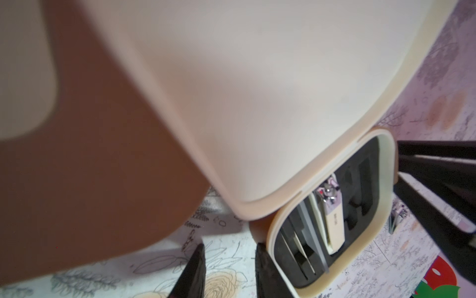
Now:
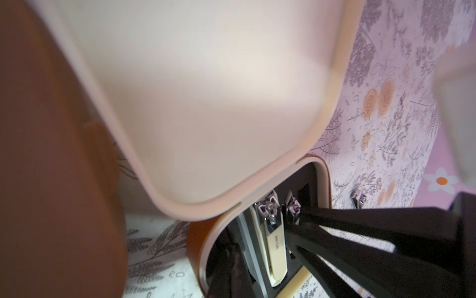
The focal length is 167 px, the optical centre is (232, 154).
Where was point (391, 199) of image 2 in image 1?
hidden
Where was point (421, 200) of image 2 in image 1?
hidden
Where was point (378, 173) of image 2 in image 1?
hidden
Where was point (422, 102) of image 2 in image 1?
out of view
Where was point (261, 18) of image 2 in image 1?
out of view
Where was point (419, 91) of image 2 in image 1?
out of view
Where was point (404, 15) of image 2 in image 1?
out of view
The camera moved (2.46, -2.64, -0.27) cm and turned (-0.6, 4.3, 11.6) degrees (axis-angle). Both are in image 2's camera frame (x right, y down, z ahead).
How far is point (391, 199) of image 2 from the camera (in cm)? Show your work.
Same point in image 1: hidden, so can't triangulate
Depth by eye: about 28.3 cm
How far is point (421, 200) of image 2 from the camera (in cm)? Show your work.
Same point in image 1: hidden, so can't triangulate
Depth by eye: about 43.7 cm
